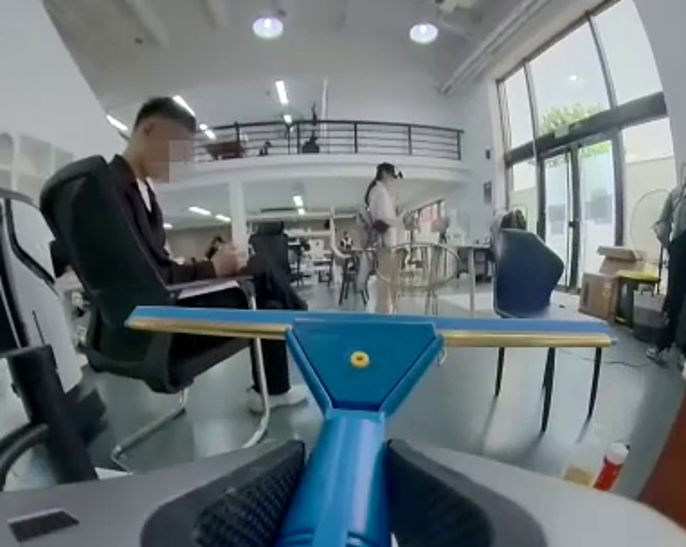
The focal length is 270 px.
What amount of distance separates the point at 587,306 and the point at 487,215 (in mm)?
3405

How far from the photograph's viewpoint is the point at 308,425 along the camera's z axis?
3.474ft

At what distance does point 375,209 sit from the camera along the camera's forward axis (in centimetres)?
259.0

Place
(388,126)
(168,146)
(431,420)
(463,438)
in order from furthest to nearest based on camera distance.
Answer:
(388,126) → (431,420) → (463,438) → (168,146)

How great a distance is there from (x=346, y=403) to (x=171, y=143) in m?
1.005

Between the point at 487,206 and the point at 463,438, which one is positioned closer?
the point at 463,438

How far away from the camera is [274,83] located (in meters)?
5.645

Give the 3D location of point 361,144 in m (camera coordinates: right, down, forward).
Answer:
(0.427, -3.099, 6.331)

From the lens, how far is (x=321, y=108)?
20.029ft

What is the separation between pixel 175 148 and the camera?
80.0cm

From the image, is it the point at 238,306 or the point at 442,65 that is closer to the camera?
the point at 238,306

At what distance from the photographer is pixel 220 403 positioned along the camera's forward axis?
124.4 cm

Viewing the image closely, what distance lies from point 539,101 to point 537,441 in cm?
592.5

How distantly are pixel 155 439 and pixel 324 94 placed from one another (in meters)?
7.081

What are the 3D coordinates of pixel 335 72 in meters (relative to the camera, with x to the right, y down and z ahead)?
(-0.165, -4.714, 5.747)

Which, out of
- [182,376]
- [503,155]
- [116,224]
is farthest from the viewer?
[503,155]

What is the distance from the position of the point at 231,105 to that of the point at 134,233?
22.370 feet

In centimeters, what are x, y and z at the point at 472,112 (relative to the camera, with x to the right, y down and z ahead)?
(306.0, -391.8, 580.5)

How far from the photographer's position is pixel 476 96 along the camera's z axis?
5.557m

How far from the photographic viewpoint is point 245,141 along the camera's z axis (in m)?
6.060

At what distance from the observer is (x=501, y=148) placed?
528.0cm

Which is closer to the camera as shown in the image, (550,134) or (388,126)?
(550,134)

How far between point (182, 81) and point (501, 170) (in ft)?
23.938
